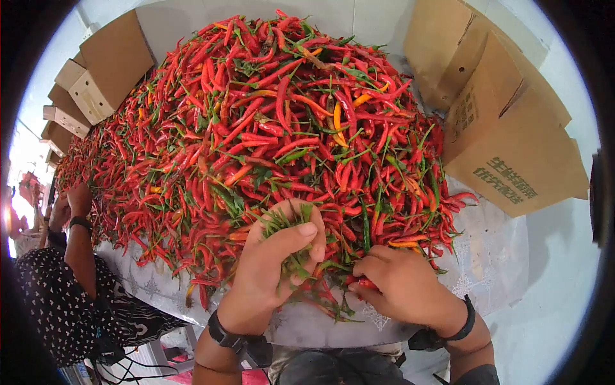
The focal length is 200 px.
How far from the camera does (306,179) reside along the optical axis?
25.4 cm

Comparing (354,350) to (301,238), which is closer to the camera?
(301,238)

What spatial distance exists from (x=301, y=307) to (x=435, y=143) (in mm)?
380

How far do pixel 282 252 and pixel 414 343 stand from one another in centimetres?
24.4

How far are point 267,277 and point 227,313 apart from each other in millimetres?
82

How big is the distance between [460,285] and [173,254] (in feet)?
1.739

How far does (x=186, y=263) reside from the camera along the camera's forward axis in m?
0.270

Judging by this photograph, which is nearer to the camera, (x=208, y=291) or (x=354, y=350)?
(x=208, y=291)

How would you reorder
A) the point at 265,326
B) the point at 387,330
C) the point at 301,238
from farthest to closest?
the point at 387,330
the point at 265,326
the point at 301,238

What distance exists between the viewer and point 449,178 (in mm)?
310

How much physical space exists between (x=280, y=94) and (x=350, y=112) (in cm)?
9.1

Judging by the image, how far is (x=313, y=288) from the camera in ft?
0.862

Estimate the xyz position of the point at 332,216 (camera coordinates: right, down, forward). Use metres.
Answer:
(0.032, 0.023, 0.246)

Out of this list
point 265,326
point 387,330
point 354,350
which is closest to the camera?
point 265,326

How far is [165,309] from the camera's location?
0.854ft

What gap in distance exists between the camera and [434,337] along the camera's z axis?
18.2cm

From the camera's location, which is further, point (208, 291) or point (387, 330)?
point (208, 291)

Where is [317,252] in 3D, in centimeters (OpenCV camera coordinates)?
(0.9, 4.5, 16.4)

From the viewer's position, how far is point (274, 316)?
0.259 m

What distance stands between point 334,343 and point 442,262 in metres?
0.222

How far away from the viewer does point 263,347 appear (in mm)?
171

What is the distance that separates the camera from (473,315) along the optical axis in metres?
0.160

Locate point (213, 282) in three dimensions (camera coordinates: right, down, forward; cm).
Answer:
(-15.3, 13.5, 27.3)
